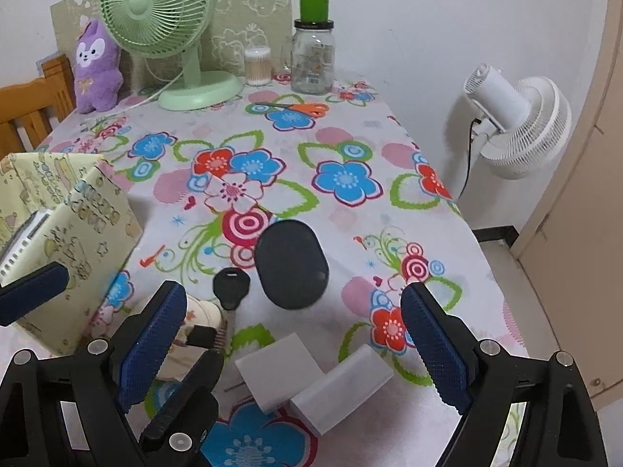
1. Give the 3D distance separating the dark oval case near (293, 265) and the green desk fan near (161, 5).
That's roughly 40 cm.
2. Jaw opening for the dark oval case?
roughly 6 cm
3. Tell me the distance between the white floor fan near (517, 125) and the black-headed key near (231, 289).
My estimate is 68 cm.
